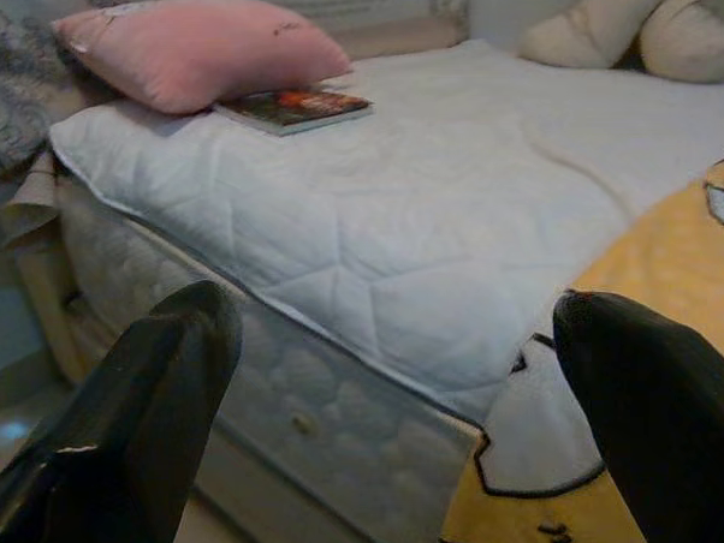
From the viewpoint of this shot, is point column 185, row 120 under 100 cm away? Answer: Yes
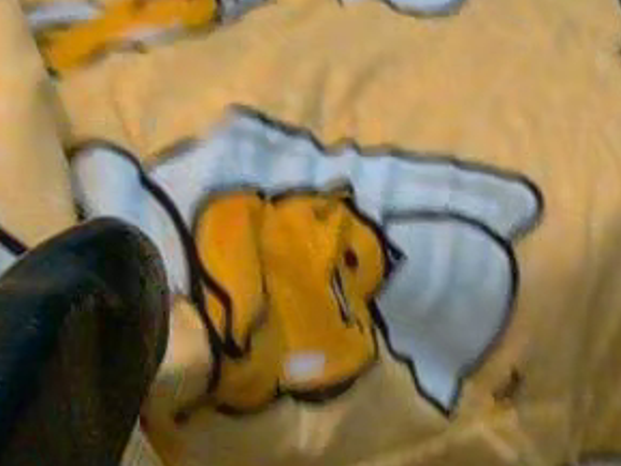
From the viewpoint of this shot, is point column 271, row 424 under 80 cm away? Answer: Yes
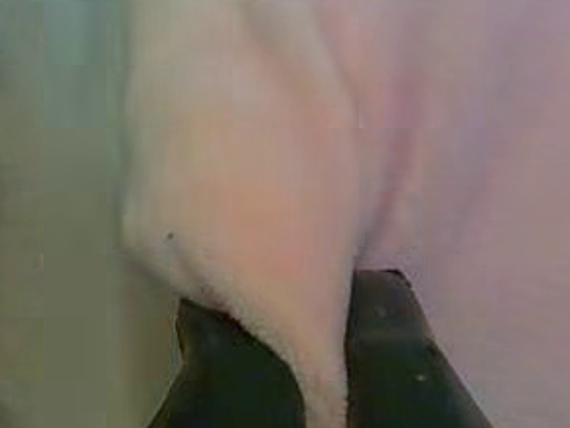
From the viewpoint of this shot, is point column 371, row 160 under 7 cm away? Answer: No
